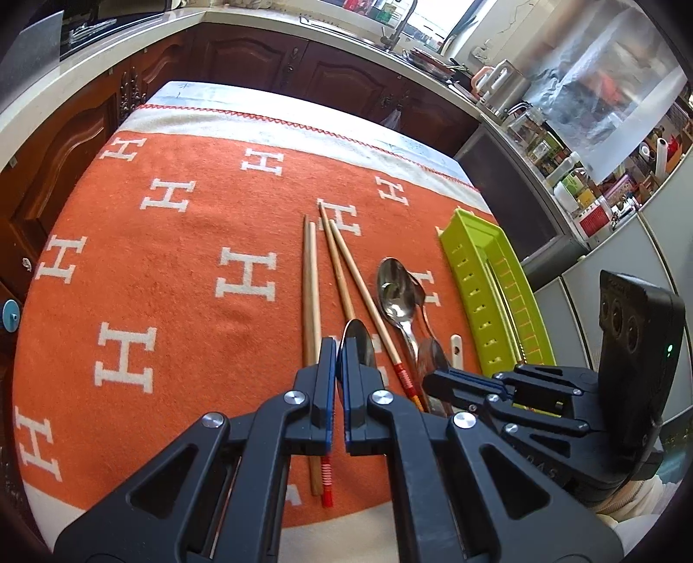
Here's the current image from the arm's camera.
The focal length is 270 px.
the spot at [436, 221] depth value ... 36 centimetres.
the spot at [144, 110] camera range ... 25 centimetres.
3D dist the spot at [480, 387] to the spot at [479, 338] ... 14 centimetres.
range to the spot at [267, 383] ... 16 centimetres.
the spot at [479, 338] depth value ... 26 centimetres.
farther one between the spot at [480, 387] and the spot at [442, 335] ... The spot at [442, 335].
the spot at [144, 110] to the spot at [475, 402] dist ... 48 centimetres.
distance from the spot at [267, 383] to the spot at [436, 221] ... 31 centimetres.
